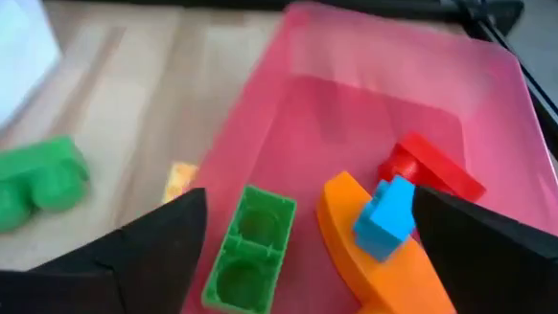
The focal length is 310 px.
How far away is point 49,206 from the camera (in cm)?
19.7

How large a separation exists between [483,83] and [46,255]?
1.102 ft

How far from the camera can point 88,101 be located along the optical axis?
265mm

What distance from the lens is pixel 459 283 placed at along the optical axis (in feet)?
0.27

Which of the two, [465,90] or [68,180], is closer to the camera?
[68,180]

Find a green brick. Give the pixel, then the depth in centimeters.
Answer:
[249, 257], 15.8 centimeters

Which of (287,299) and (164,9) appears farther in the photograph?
(164,9)

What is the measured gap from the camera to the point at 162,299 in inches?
3.06

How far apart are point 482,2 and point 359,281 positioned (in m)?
0.38

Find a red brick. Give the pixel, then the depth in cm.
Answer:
(429, 168), 20.6 cm

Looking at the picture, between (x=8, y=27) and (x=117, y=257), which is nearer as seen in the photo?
(x=117, y=257)

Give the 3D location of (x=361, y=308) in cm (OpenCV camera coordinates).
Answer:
(4.4, 8.1, 16.6)

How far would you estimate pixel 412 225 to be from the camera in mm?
145

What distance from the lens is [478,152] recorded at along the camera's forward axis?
0.24 meters

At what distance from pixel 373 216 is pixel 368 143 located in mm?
120

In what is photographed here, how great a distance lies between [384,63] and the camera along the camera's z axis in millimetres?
279

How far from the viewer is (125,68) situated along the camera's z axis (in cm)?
29.3

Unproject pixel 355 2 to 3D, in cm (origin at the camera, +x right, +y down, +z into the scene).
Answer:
(8.9, -18.1, 35.8)

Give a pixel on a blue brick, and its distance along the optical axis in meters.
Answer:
[385,211], 0.149 meters

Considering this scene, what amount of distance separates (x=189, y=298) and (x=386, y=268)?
110 millimetres
